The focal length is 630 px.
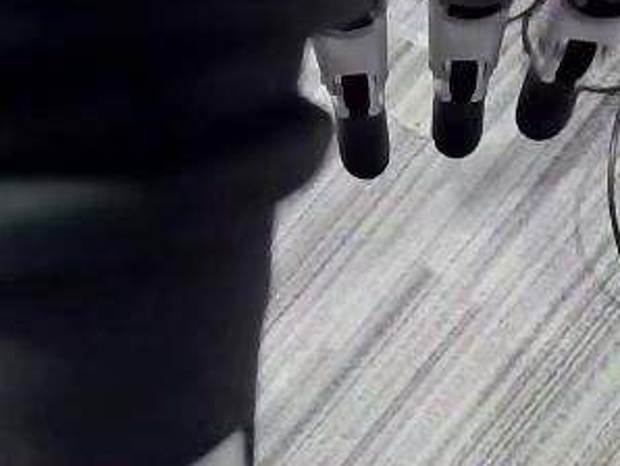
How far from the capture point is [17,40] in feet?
0.15

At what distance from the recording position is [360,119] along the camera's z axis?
0.596 ft

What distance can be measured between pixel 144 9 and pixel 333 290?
67.3cm

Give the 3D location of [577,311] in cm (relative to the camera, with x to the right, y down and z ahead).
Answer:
(27.1, 7.8, 60.4)

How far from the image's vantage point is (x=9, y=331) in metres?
0.06

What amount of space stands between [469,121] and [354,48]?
0.254ft

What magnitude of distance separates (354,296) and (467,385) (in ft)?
0.53

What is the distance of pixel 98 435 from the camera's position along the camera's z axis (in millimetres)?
80

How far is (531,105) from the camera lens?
160mm

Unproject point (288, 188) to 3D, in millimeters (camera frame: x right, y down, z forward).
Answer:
(-2, -4, 58)

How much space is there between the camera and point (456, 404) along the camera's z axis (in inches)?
23.84

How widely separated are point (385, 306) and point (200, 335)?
0.63 m

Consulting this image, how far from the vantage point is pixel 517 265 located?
64.7cm

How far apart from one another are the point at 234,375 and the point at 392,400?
1.890 ft

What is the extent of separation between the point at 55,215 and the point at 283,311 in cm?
68.2

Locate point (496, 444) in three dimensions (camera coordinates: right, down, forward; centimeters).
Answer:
(18.0, 20.3, 57.5)

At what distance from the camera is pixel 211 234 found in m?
0.06

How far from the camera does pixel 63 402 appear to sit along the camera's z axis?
0.08 m
